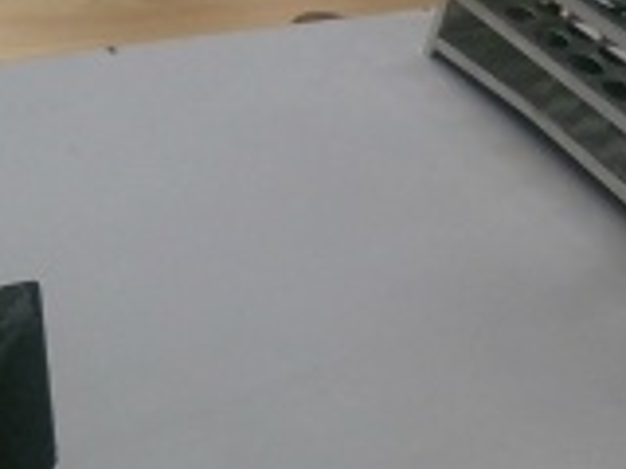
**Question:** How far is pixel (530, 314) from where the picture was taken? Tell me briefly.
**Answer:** Roughly 336 mm.

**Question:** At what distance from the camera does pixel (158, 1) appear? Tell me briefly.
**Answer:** It's about 508 mm away.

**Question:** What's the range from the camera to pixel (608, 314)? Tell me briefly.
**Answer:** 346 mm from the camera.

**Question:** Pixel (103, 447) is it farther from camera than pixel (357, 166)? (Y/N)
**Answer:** N

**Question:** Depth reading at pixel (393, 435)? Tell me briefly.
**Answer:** Around 278 mm.

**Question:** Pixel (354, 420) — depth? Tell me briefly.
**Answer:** Maybe 279 mm.

